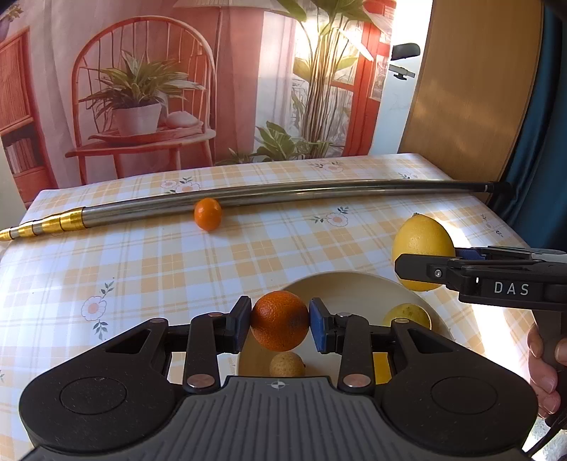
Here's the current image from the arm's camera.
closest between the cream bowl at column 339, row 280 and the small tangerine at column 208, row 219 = cream bowl
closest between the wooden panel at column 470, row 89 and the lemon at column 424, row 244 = lemon
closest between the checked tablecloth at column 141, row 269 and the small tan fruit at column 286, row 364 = small tan fruit
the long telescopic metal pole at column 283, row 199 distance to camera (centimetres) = 36.8
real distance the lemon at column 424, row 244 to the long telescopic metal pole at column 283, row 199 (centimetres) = 22.4
